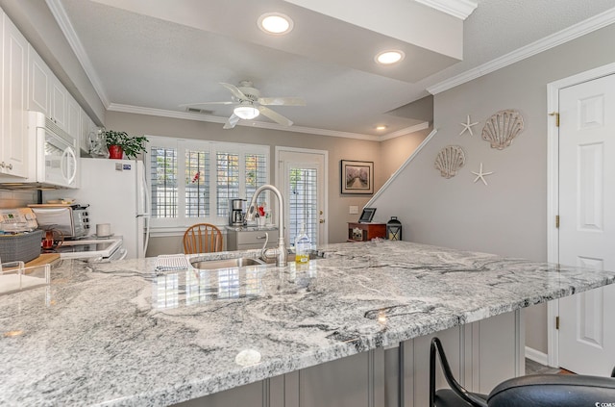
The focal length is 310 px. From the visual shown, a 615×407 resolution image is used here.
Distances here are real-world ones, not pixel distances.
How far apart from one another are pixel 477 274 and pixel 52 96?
2932mm

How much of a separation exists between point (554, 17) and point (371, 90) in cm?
162

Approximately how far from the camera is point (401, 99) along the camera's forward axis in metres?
3.66

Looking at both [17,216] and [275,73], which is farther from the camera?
[275,73]

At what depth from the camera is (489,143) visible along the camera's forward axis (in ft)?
9.07

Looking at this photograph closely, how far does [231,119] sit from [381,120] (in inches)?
92.7

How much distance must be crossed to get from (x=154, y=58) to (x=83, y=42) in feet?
1.60

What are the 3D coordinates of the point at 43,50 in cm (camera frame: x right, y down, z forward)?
(-168, -97, 196)

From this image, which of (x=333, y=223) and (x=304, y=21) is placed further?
(x=333, y=223)

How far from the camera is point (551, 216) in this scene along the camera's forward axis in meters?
2.34

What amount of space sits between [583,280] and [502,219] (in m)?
1.61

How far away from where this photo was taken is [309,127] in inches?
196

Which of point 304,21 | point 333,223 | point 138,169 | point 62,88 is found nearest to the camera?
point 304,21

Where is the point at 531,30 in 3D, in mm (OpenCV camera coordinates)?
(1616, -1246, 2217)

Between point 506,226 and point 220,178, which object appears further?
point 220,178

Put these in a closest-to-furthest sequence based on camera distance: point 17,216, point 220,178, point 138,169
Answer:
1. point 17,216
2. point 138,169
3. point 220,178

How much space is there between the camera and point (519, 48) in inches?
97.3

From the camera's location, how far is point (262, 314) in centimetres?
82

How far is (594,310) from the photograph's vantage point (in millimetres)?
2143

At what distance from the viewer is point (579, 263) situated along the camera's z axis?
2.21m

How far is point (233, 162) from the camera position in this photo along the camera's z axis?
14.9 feet

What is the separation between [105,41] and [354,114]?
291 centimetres

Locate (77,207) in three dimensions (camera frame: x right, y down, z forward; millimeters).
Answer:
(-1989, 33, 2660)
